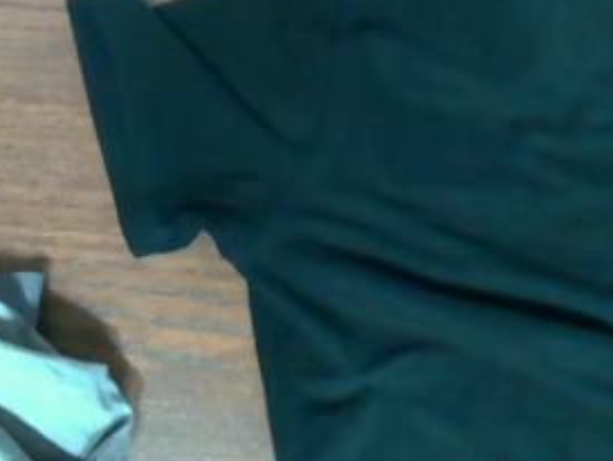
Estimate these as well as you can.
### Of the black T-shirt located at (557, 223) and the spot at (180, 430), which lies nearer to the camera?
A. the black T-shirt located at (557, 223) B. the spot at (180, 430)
B.

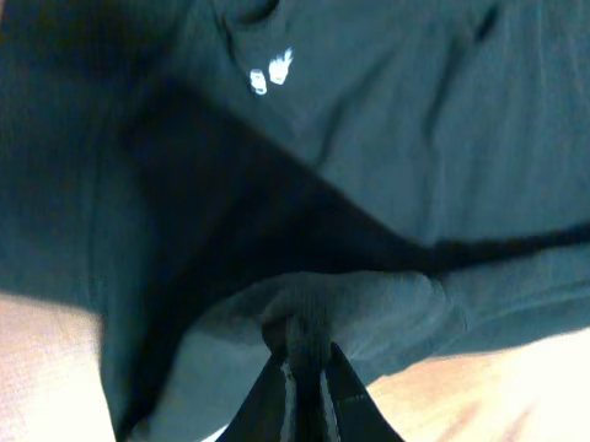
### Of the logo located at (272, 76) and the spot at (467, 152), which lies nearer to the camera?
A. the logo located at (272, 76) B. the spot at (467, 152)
A.

